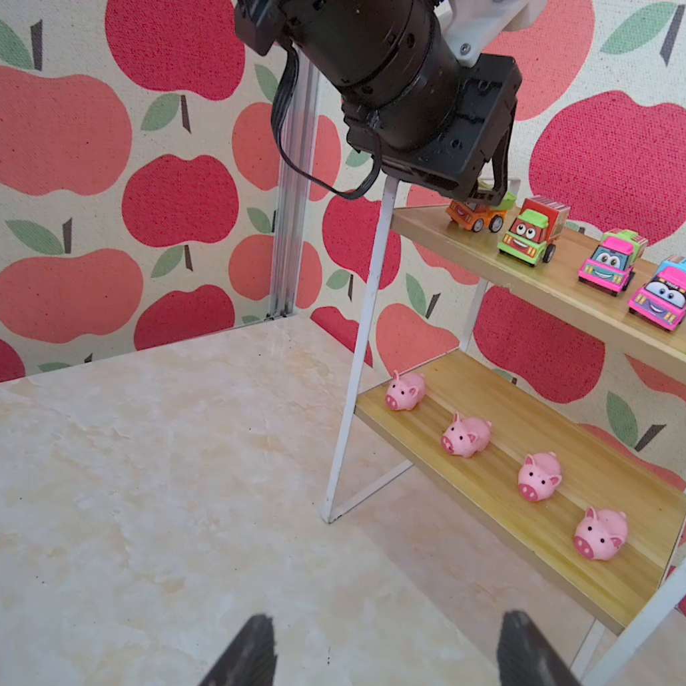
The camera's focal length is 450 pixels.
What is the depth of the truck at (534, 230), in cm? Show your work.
Real size: about 4.4 cm
Edge pixels: (521, 260), (548, 199)
Size in pixels = sqrt((548 - 521)^2 + (260 - 199)^2) = 67 px
Distance = focal length * real size / size in pixels = 450 * 4.4 / 67 = 29.6 cm
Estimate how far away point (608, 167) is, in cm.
50.0
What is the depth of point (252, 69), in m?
0.676
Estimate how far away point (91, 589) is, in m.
0.406
